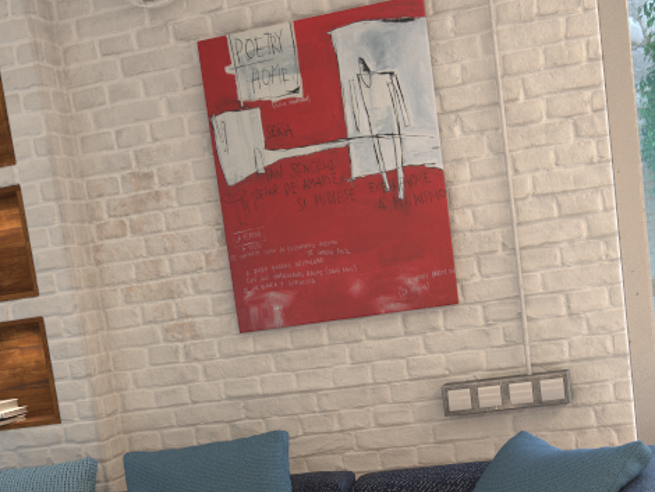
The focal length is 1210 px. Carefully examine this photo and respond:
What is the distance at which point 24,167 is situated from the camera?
13.6ft

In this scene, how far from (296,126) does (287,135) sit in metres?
0.04

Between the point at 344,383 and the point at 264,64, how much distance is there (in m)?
1.06

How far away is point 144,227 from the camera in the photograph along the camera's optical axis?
13.9 feet

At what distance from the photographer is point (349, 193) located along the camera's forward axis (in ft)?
13.3

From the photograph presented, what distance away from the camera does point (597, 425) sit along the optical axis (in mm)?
3892

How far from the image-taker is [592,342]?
3895 millimetres

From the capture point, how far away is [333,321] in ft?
13.4

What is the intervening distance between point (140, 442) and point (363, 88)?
56.0 inches

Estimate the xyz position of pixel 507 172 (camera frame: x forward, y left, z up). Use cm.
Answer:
(393, -56, 22)

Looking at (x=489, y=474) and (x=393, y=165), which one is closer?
(x=489, y=474)

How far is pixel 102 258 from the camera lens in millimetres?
4284

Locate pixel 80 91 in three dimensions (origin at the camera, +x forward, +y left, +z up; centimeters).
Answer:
(429, 84, 51)

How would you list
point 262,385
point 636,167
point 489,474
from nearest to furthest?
point 489,474, point 636,167, point 262,385

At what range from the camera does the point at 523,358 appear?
395 centimetres

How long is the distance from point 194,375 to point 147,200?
616mm

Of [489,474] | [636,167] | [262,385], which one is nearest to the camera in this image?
[489,474]

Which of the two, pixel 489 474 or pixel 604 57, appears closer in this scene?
pixel 489 474

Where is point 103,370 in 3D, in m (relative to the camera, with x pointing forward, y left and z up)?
(4.23, 0.78, -0.43)

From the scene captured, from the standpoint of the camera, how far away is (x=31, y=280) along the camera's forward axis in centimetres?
435

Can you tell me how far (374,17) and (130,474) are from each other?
5.29 ft

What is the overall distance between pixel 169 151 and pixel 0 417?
1081 millimetres
